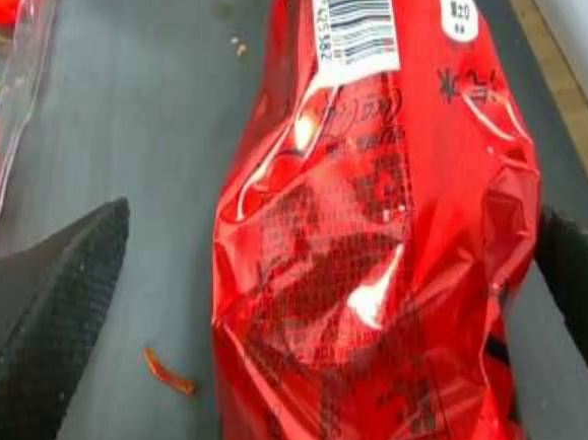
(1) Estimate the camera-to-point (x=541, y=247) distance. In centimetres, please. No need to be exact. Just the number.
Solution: 12
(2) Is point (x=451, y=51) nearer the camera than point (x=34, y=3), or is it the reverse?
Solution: point (x=451, y=51)
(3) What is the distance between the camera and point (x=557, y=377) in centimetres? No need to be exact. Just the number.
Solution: 13
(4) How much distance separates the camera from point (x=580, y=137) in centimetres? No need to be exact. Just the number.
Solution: 16
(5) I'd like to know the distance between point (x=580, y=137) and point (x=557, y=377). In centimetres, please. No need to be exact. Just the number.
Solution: 6
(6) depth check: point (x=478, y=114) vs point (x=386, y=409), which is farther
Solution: point (x=478, y=114)
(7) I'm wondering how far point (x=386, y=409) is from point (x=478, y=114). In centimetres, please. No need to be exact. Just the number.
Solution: 5
